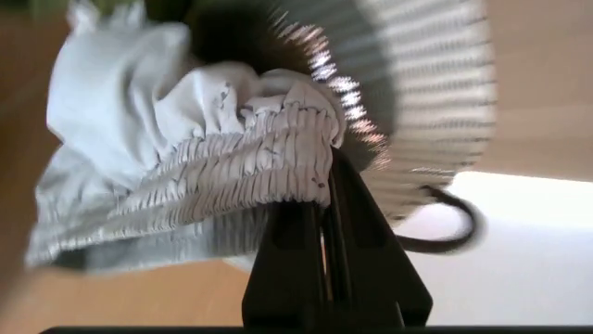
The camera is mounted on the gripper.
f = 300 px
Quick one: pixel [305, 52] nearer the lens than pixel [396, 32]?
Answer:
no
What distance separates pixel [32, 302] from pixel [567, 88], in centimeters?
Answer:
About 103.9 centimetres, straight-line.
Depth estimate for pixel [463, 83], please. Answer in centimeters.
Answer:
50.0 centimetres, roughly.
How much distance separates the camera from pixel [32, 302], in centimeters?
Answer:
52.9 centimetres.
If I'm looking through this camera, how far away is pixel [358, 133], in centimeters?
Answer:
Estimated at 63.2 centimetres.
